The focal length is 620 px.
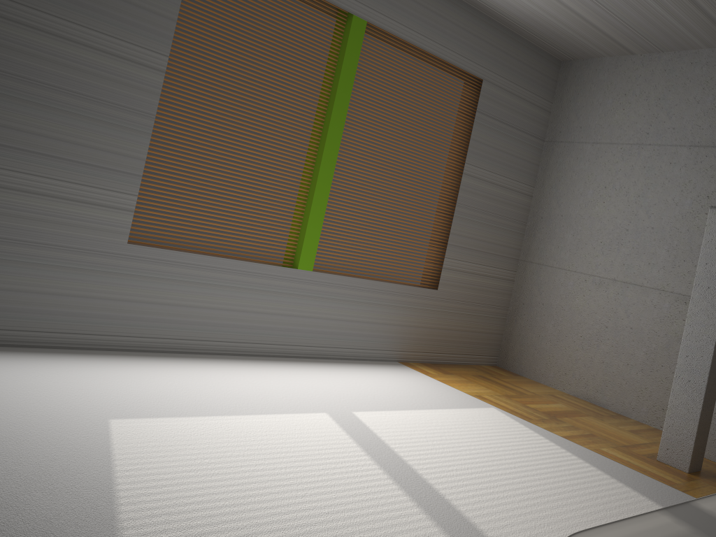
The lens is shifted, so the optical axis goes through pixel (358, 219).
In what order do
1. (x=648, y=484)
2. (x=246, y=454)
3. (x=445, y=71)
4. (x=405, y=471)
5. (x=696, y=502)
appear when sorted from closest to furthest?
(x=696, y=502) → (x=246, y=454) → (x=405, y=471) → (x=648, y=484) → (x=445, y=71)

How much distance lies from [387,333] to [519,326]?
1.60 metres

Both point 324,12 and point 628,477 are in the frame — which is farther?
point 324,12

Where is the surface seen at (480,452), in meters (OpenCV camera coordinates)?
(0.67, 1.28, 3.38)

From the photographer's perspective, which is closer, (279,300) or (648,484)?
(648,484)

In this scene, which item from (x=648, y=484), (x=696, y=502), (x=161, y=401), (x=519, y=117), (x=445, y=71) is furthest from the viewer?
(x=519, y=117)

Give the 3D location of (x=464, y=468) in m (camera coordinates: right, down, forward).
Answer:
(0.53, 1.24, 3.09)

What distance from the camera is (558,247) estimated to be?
19.4ft

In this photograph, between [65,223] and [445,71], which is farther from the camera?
[445,71]

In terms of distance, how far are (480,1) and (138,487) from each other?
14.7 ft

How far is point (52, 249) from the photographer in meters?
3.50

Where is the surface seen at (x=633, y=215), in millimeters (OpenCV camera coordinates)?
(2405, -29, 5390)

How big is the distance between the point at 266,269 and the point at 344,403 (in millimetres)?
1150

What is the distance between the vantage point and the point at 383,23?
477cm

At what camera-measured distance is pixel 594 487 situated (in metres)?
3.22

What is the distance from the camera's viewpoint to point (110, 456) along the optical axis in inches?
93.5

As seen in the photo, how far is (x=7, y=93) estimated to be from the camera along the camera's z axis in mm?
3268

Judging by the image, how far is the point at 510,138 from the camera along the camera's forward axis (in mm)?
5885

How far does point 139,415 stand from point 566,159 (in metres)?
4.62

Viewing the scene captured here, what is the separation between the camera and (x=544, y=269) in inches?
235

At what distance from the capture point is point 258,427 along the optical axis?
9.93 ft

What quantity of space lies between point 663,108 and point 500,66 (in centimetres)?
145

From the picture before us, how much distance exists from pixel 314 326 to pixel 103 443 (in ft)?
7.74
